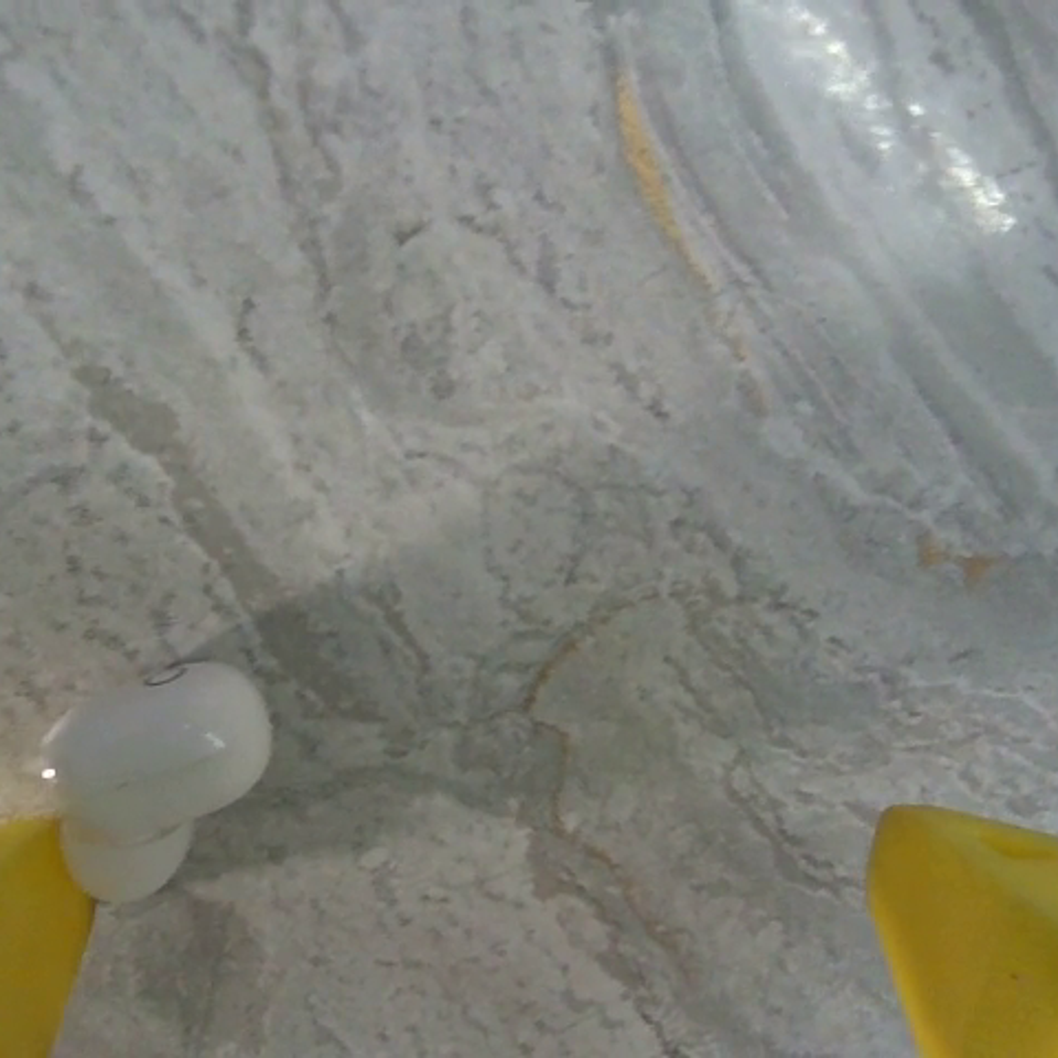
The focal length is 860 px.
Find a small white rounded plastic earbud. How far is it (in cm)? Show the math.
Position in the image: (168, 750)
Endpoints: (61, 820), (270, 737)
Size in pixels = √((270 − 61)² + (820 − 737)²) = 225 px
Physical size ≈ 2.2 cm
Distance from the camera = focal length × physical size / size in pixels = 860 × 2.2 / 225 = 8.4 cm
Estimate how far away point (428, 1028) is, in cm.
10.9
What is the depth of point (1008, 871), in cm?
7.4
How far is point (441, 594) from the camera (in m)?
0.094
